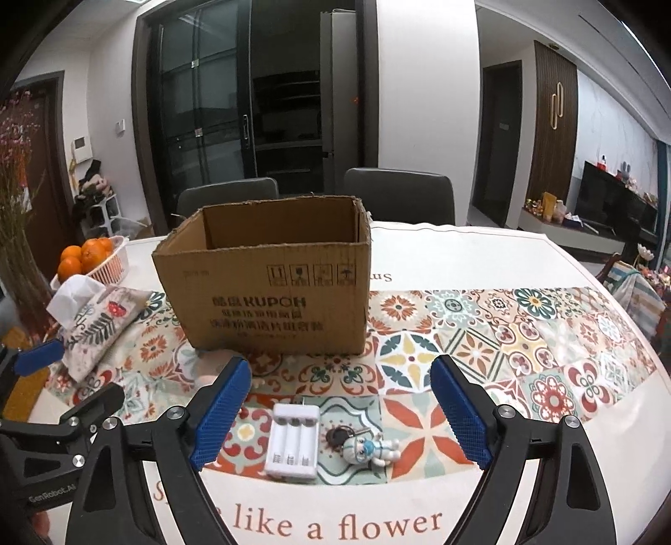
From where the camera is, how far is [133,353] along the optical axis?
0.295 meters

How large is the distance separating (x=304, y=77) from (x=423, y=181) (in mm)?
2919

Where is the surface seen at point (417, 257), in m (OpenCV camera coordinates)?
(0.158, -0.064, 0.504)

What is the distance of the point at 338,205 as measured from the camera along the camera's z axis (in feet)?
1.108

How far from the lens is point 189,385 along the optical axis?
0.866ft

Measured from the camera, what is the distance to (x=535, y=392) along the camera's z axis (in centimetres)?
23.6

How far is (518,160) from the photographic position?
2045 millimetres

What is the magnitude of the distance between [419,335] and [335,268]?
0.563 feet

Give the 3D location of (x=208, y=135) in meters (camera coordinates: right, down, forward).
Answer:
(-0.818, -0.957, 1.255)

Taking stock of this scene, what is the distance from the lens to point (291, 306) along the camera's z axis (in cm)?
25.6

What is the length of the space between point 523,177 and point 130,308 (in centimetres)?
308.5

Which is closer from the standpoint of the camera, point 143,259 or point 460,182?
point 143,259

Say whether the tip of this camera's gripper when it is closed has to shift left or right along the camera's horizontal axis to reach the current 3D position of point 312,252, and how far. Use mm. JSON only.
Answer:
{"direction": "left", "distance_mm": 24}

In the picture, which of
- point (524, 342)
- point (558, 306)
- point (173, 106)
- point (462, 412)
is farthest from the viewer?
point (173, 106)

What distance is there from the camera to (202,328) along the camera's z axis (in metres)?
0.280

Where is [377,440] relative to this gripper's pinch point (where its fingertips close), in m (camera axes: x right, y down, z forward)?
(0.033, 0.102, 0.076)

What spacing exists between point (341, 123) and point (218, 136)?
0.766 metres

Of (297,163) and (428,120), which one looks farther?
(297,163)

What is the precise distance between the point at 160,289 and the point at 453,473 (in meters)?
0.558

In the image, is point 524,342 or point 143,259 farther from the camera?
point 143,259

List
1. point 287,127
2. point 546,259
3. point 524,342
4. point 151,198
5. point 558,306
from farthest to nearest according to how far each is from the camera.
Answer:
point 287,127
point 151,198
point 546,259
point 558,306
point 524,342

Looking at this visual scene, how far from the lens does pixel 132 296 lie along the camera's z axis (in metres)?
0.346

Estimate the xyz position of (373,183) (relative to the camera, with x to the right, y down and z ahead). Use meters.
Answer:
(0.111, -0.338, 0.776)

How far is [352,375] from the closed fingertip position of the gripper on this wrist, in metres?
0.169

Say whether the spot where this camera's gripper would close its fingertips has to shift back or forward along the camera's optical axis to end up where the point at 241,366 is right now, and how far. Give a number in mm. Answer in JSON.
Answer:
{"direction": "back", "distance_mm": 27}

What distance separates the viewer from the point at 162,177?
1.381 metres

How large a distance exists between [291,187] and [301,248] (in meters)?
3.322
